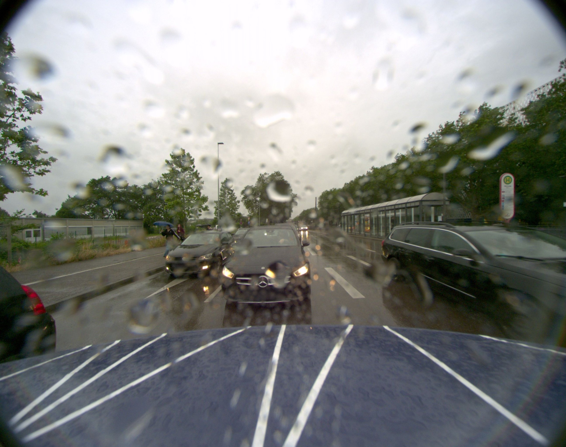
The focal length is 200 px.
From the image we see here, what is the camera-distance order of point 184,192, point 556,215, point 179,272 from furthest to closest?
1. point 556,215
2. point 184,192
3. point 179,272

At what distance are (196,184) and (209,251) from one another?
15.5 m

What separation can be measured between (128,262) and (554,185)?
45.9m

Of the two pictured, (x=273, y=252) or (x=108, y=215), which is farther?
(x=108, y=215)

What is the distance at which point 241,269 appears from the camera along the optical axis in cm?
373

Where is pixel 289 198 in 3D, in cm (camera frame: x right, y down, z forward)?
(166, -885, 6433)

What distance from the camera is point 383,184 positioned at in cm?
4957

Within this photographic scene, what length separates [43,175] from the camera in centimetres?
781

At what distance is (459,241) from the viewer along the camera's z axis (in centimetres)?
367

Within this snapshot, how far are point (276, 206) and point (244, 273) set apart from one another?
54858 mm

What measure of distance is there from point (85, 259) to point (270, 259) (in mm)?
9428

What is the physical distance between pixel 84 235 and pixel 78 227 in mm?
8431

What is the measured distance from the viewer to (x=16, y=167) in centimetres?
711

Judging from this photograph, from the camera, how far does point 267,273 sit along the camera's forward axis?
11.5 feet

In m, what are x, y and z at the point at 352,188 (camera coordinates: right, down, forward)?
(22.32, -11.97, 64.71)

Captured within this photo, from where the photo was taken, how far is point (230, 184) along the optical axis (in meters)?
31.4

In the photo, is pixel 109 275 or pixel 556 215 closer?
pixel 109 275

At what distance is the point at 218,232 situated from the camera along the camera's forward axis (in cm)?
3090

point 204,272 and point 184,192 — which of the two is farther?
point 184,192

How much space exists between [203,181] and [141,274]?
47.4ft

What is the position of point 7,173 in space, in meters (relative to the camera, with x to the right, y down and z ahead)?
(-8.68, -1.64, 6.23)

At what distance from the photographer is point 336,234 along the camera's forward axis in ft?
94.8

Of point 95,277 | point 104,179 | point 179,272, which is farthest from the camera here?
point 104,179
